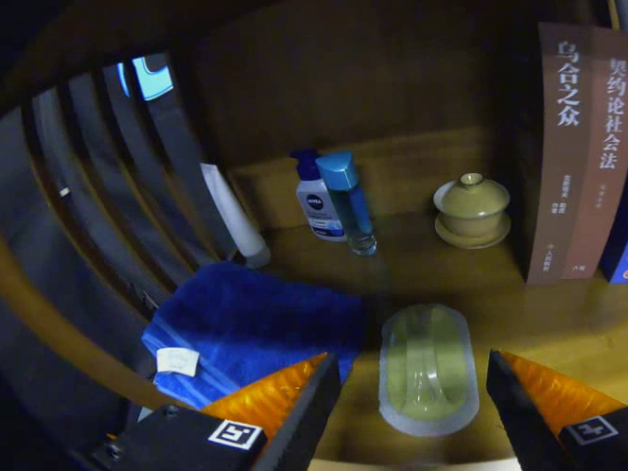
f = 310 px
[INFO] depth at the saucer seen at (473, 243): 30 centimetres
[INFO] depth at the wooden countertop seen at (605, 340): 16 centimetres
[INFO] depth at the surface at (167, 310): 27 centimetres
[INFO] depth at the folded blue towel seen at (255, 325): 25 centimetres
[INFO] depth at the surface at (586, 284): 21 centimetres
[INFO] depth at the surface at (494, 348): 21 centimetres
